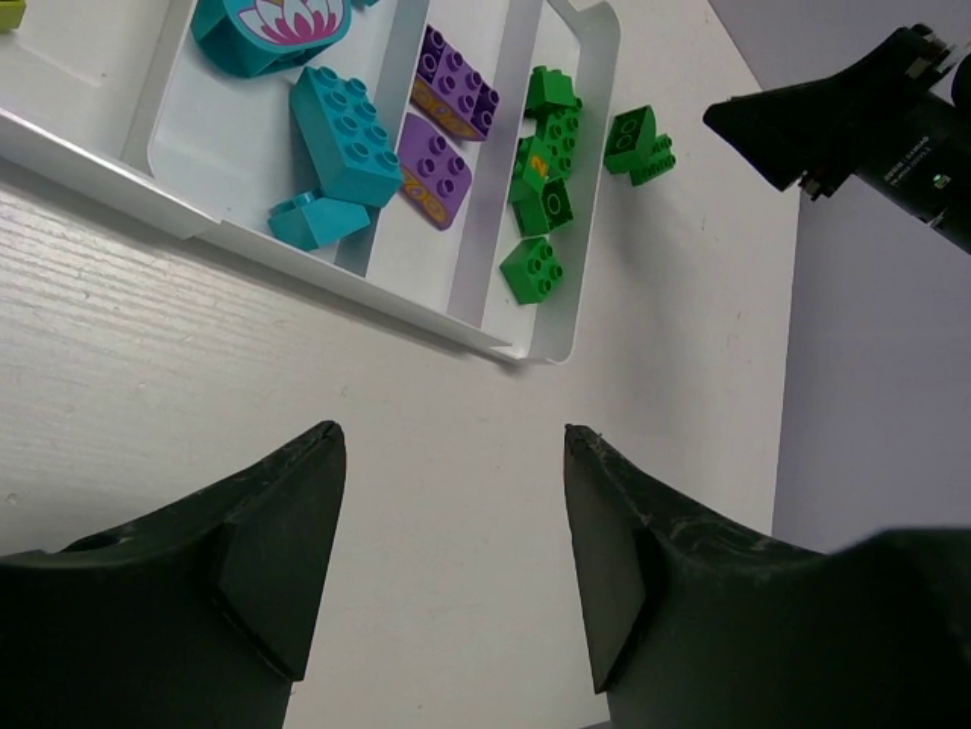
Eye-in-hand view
Side offset from my fingertips to the teal-blue lego seen at column 352, row 155?

48 mm left

Side offset from my fingertips to the white tray seen at column 116, row 110?

137 mm left

